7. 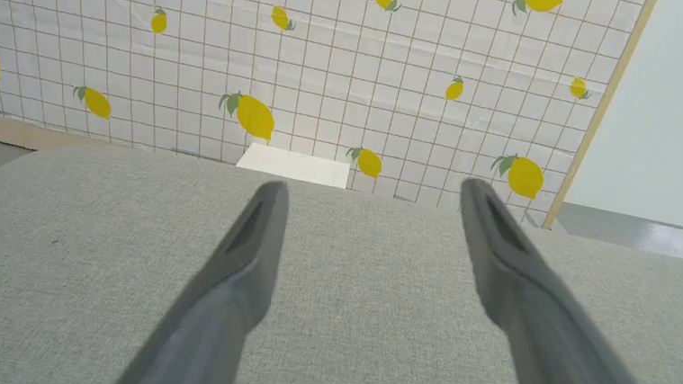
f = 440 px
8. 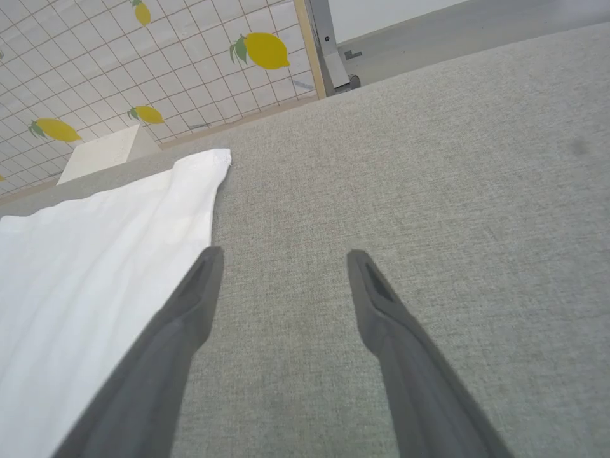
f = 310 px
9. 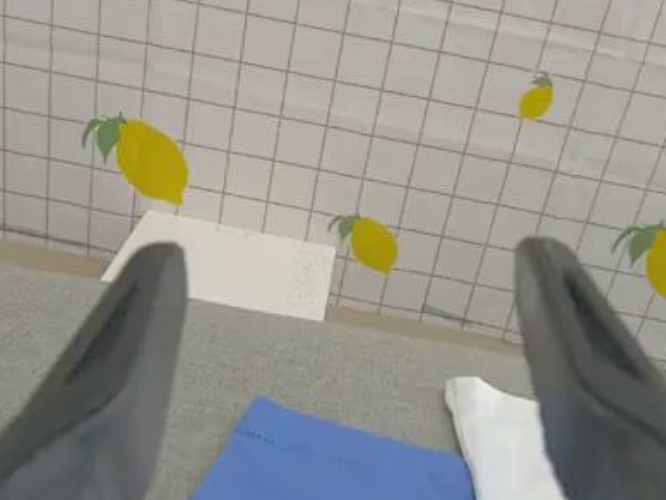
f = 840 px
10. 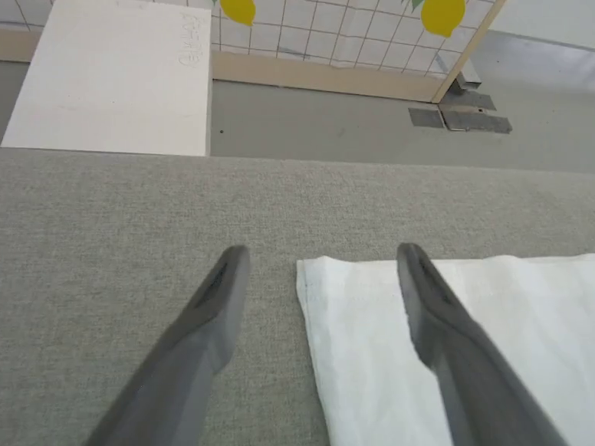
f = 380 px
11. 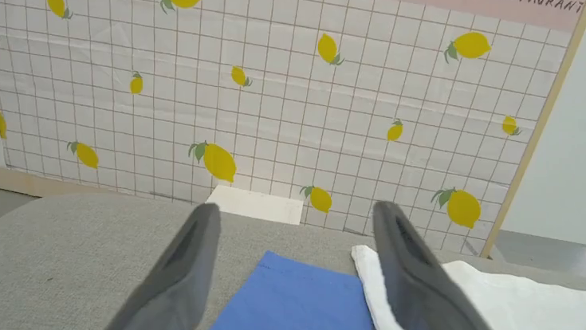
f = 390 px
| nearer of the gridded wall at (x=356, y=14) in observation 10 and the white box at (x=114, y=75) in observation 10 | The white box. |
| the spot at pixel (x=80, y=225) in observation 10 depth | 17.4cm. |
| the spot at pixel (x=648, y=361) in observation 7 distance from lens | 29.9cm. |
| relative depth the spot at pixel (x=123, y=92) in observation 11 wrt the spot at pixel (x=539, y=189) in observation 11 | -17.6cm. |
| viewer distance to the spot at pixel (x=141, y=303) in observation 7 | 27.6cm. |
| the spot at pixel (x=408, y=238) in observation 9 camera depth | 94.6cm. |
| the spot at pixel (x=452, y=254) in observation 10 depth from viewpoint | 20.0cm. |
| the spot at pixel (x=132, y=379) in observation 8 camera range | 5.9cm. |
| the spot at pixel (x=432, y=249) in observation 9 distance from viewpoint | 94.8cm. |
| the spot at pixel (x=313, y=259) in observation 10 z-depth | 18.0cm. |
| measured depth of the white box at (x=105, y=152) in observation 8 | 75.6cm. |
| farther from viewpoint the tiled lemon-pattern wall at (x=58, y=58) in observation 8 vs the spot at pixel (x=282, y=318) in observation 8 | The tiled lemon-pattern wall at (x=58, y=58) in observation 8. |
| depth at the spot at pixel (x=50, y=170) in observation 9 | 94.1cm. |
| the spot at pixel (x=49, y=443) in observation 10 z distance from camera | 12.8cm. |
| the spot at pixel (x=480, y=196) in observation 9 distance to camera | 91.5cm. |
